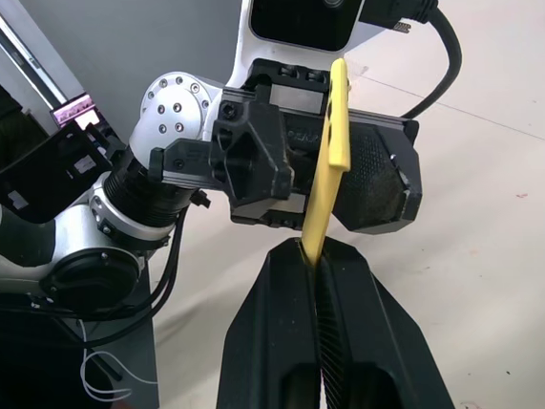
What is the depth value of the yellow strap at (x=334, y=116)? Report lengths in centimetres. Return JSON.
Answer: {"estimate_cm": 8.1}
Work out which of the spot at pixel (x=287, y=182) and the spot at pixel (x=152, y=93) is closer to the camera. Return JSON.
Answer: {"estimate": "spot at pixel (x=287, y=182)"}
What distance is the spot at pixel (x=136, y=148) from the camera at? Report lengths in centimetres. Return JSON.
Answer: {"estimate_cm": 24.9}
